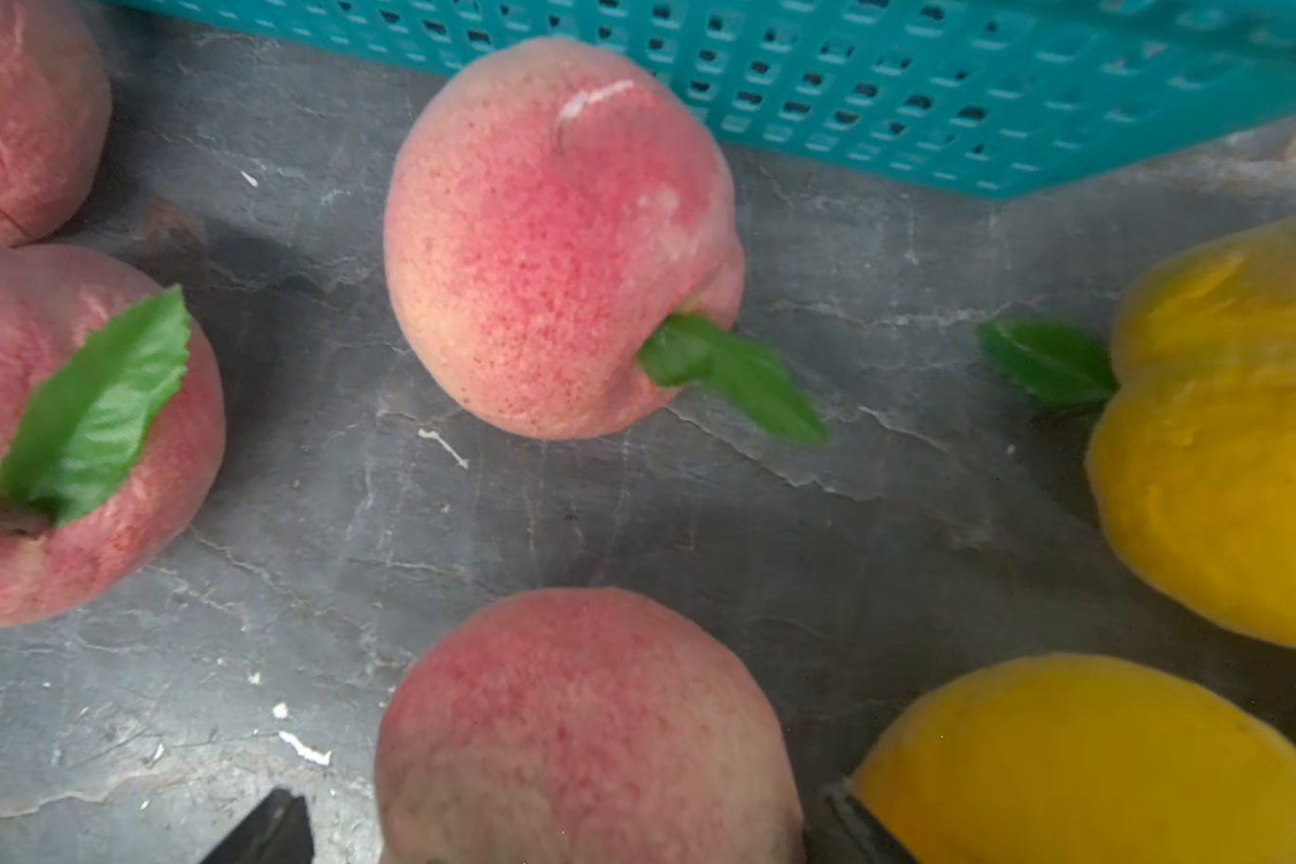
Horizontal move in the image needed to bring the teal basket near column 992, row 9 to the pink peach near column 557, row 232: left.
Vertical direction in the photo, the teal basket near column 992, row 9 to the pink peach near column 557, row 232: down.
